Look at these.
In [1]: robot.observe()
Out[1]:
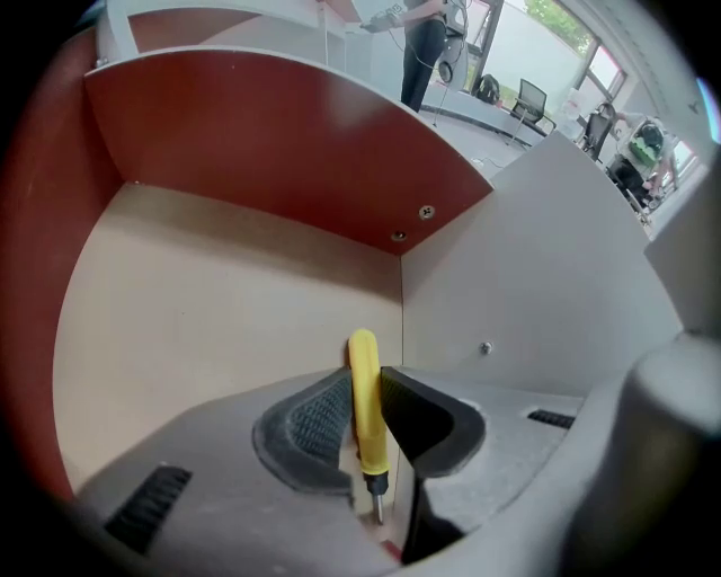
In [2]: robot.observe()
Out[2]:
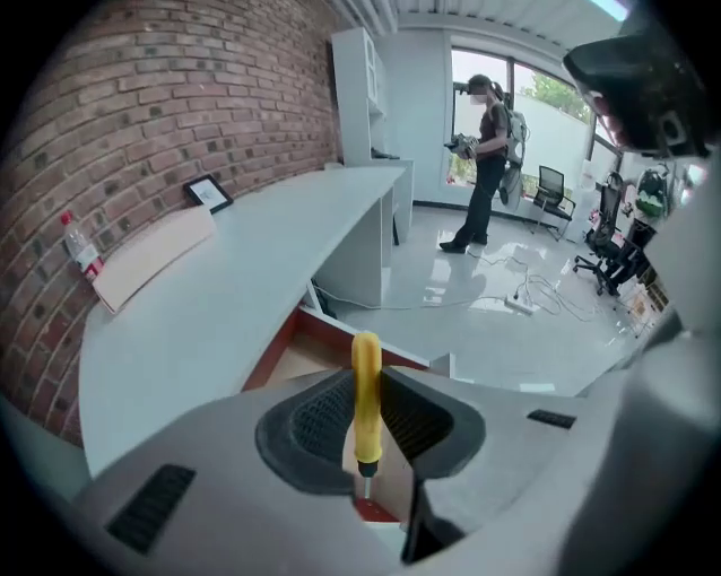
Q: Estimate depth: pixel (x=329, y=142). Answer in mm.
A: 1129 mm
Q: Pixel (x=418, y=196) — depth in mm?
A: 2436 mm
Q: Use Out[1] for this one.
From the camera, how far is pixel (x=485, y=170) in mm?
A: 1046 mm
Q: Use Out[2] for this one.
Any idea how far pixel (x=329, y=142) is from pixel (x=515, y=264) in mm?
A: 2062 mm
